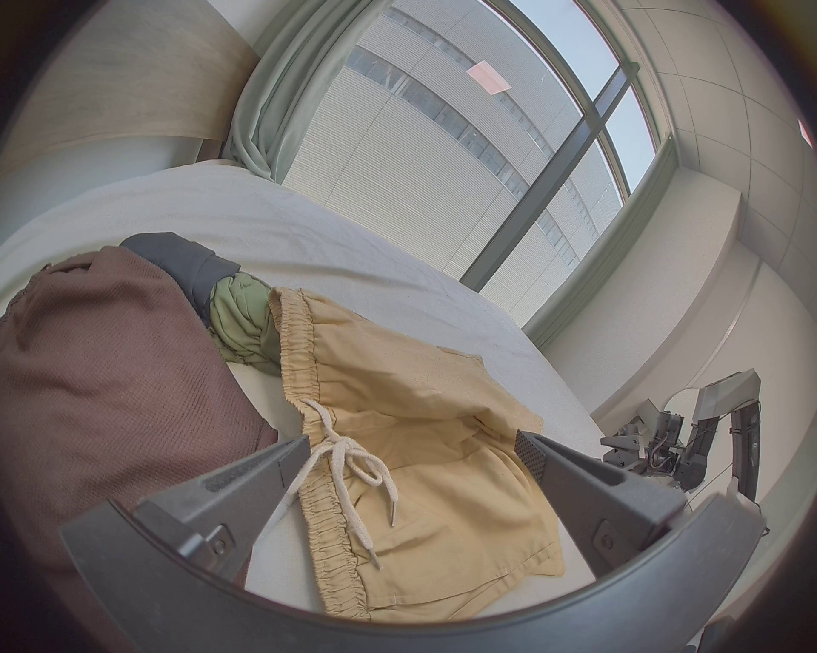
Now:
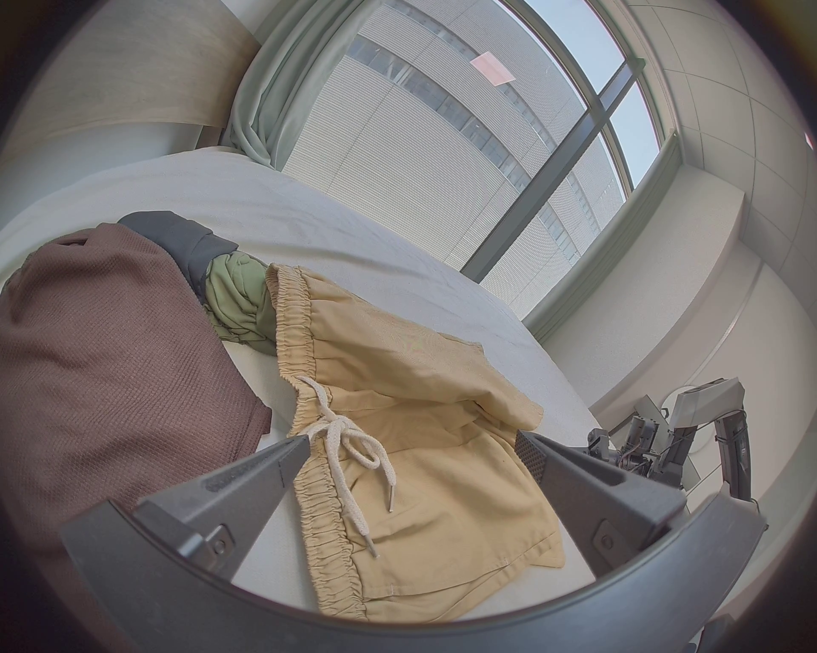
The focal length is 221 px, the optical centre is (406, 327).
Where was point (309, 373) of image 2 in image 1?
[313, 396]
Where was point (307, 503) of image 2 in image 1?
[314, 519]
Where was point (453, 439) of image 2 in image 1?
[453, 453]
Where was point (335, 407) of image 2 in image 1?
[339, 429]
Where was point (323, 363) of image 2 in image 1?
[326, 386]
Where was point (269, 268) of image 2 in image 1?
[272, 291]
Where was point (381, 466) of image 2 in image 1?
[383, 483]
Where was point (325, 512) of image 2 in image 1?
[331, 528]
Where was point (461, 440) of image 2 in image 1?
[461, 454]
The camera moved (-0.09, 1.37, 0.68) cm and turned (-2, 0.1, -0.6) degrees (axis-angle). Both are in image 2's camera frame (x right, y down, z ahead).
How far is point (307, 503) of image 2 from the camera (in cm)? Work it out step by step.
Same point in image 1: (314, 519)
Lens distortion: too large to triangulate
Estimated depth ≈ 11.5 cm
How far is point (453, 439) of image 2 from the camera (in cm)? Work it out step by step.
Same point in image 1: (453, 453)
Lens distortion: too large to triangulate
Estimated depth ≈ 24.6 cm
